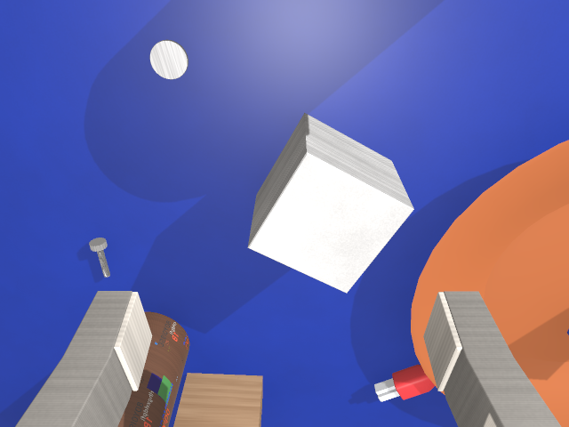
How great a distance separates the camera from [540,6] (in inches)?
8.10

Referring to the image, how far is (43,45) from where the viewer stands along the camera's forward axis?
219 millimetres

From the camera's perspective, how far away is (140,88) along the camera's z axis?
22.8cm

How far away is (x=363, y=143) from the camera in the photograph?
0.240 m

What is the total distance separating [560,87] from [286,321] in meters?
0.208

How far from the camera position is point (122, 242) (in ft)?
0.903

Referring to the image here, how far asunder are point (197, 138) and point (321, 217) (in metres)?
0.086

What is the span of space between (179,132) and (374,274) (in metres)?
0.145

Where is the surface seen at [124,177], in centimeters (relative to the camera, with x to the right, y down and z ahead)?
(-9.0, -2.0, 25.3)

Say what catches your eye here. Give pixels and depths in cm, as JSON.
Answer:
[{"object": "bolt", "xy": [100, 248], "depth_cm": 26.7}, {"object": "plug", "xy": [404, 384], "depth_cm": 31.3}, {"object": "can", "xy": [158, 374], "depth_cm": 26.3}, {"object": "cube", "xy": [327, 205], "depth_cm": 19.7}, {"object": "block", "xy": [220, 401], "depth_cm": 31.1}, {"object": "coin", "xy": [169, 59], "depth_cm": 21.9}]

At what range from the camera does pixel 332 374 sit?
0.329 metres

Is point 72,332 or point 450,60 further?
point 72,332

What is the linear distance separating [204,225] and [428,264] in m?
0.131

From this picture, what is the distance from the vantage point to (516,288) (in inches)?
11.07

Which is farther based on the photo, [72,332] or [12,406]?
[12,406]

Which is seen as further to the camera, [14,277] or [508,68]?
[14,277]

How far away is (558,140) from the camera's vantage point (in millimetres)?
237

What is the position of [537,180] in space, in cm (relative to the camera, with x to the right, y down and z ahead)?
(12.9, -1.7, 23.1)
